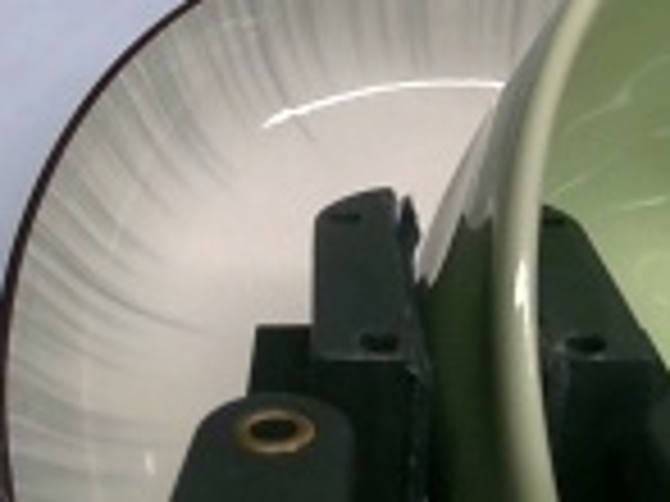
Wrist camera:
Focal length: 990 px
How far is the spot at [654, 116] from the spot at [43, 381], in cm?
~8.9 centimetres
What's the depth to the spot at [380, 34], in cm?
~19.2 centimetres
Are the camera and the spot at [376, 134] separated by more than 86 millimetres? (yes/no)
Yes
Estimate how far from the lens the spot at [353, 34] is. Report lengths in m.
~0.189 metres
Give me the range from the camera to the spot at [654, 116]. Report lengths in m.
~0.131 metres
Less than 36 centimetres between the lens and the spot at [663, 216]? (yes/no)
Yes
